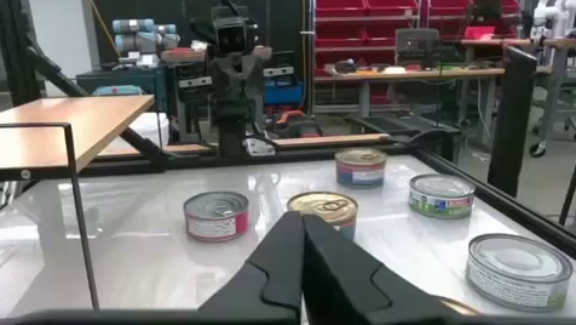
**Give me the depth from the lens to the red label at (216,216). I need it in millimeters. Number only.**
478

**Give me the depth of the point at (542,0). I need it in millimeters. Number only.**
3356

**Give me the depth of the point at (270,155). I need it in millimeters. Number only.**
770

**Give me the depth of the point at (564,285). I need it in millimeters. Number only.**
355

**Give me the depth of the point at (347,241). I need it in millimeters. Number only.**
85

